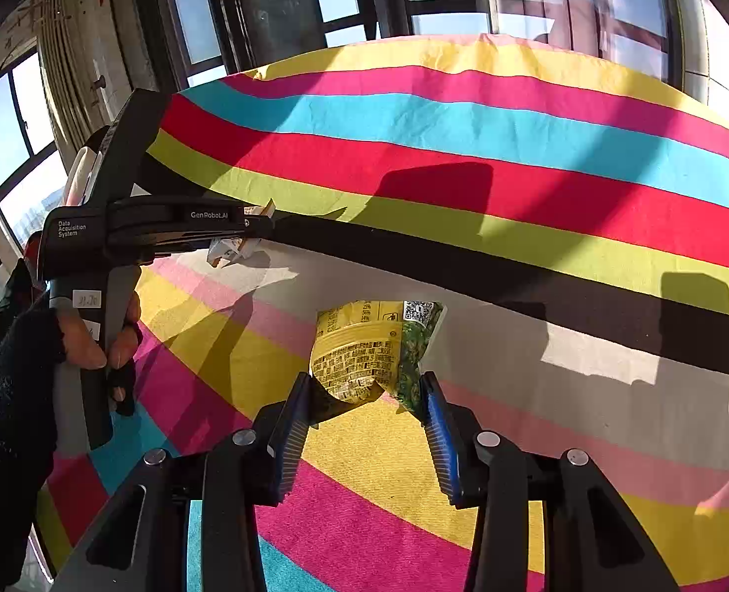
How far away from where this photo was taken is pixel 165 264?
27.8 cm

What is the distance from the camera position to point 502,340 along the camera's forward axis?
0.511ft

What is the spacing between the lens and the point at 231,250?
0.788ft

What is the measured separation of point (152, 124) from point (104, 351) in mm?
132

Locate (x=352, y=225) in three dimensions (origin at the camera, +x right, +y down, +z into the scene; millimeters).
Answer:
(-10, -62, 262)

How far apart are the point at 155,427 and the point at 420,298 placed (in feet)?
0.611

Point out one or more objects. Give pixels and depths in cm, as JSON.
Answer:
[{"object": "white packet", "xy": [230, 248], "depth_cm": 23.8}]

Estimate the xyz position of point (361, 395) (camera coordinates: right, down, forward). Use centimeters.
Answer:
(-0.1, 3.3, 9.9)

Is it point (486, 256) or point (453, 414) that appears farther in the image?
point (486, 256)

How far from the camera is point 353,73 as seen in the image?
0.312 m

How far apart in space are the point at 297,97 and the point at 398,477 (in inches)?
17.18

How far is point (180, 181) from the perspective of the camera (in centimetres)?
33.8

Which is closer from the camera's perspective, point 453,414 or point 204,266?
point 453,414

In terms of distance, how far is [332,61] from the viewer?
0.327 m

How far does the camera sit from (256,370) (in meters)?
0.167

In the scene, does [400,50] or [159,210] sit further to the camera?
[400,50]

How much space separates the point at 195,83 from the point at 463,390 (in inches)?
66.00

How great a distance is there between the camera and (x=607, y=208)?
18.2 centimetres
